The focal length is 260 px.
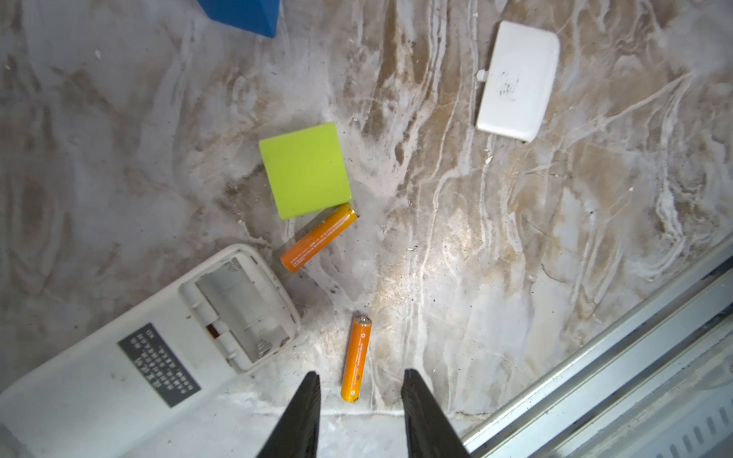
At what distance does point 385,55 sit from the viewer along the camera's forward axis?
0.411 feet

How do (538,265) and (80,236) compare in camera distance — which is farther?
(538,265)

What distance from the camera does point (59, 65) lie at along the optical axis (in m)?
0.11

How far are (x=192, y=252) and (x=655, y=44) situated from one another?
0.26 meters

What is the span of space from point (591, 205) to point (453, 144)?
0.09m

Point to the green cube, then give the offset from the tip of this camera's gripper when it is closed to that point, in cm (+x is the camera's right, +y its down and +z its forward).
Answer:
(305,170), offset (-2.1, -7.6, 0.7)

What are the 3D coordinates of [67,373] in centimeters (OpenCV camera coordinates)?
(-13.0, 5.5, 11.4)

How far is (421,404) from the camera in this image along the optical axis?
74 millimetres

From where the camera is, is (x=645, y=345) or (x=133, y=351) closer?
(x=133, y=351)

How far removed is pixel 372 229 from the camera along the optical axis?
0.14 meters

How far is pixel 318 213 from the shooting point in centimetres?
13.3

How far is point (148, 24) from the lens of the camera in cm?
11.3

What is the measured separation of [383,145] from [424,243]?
54 mm

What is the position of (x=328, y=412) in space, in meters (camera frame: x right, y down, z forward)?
(-0.019, 0.093, 0.150)

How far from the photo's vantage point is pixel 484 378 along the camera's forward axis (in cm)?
15.9

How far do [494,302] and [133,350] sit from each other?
184 mm

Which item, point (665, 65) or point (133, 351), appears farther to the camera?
point (665, 65)

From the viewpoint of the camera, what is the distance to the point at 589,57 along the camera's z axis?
5.36 inches
